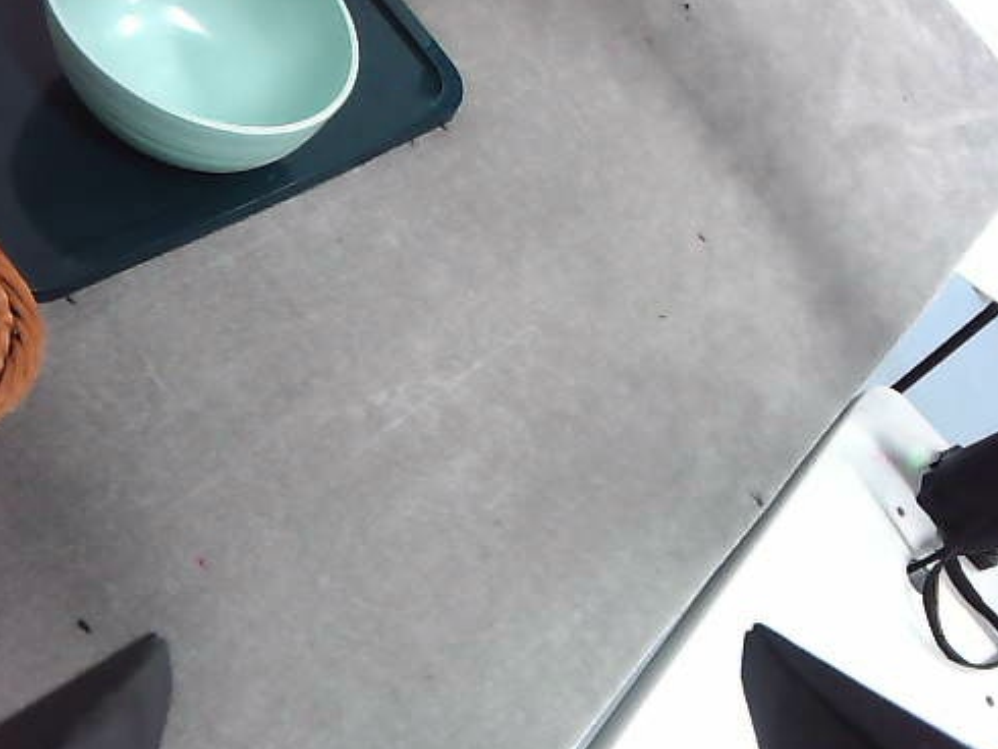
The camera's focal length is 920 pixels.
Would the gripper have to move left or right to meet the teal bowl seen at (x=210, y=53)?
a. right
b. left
b. left
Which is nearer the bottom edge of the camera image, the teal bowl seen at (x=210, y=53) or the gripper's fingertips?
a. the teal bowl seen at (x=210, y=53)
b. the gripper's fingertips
b. the gripper's fingertips
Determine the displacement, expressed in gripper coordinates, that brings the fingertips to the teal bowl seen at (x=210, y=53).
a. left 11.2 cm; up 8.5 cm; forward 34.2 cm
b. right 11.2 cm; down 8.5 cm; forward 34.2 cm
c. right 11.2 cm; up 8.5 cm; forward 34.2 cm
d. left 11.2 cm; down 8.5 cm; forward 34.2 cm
a. left 11.2 cm; up 8.5 cm; forward 34.2 cm
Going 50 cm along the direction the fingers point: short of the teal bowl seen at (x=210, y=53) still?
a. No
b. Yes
a. No
